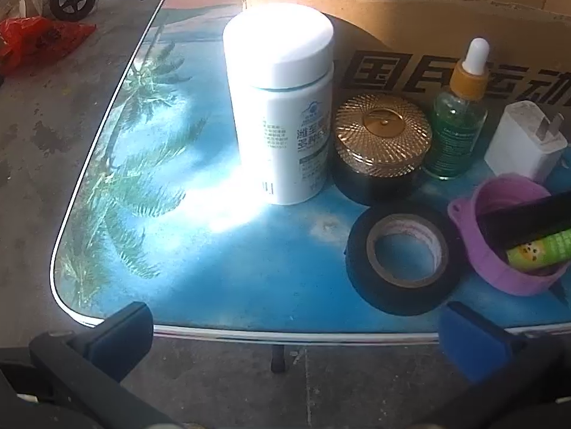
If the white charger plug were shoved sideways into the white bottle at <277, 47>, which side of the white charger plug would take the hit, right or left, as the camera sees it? left
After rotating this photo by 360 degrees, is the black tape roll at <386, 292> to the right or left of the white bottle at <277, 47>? right
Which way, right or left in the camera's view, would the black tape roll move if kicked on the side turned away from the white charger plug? right
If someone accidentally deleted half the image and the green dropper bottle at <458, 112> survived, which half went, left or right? left
